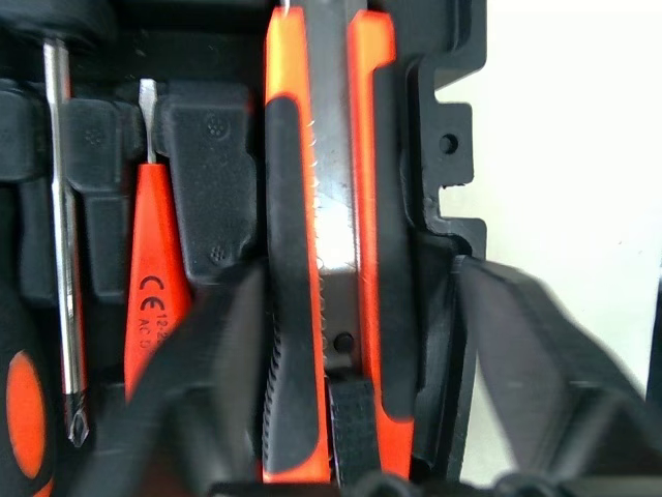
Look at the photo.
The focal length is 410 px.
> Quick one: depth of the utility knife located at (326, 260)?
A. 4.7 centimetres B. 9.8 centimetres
B
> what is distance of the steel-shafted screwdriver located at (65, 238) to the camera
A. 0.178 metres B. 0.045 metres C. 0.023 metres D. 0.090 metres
D
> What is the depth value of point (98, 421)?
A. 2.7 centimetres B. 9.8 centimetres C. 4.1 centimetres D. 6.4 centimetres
B
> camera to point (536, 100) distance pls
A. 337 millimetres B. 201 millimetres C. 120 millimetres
C
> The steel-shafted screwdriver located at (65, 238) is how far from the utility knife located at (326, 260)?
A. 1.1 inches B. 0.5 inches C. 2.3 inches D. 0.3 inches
C
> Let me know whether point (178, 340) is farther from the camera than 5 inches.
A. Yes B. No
B
